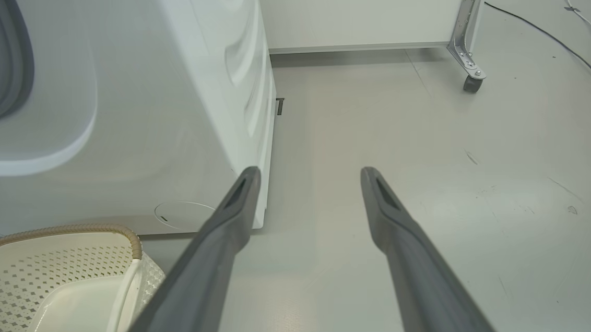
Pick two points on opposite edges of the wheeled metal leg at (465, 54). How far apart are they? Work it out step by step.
Physical size ~ 24.1 cm
Edge pixels: (461, 3), (469, 91)
Size in pixels = sqrt((469 - 461)**2 + (91 - 3)**2) = 88 px
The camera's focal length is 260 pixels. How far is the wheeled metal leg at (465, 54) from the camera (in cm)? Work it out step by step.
Distance = focal length * physical size / size in pixels = 260 * 24.1 / 88 = 71.2 cm
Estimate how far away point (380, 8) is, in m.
0.70
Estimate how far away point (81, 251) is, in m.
0.36
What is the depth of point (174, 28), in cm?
18.6
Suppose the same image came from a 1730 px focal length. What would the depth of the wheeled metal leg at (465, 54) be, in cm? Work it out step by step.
Distance = focal length * physical size / size in pixels = 1730 * 24.1 / 88 = 473.8 cm
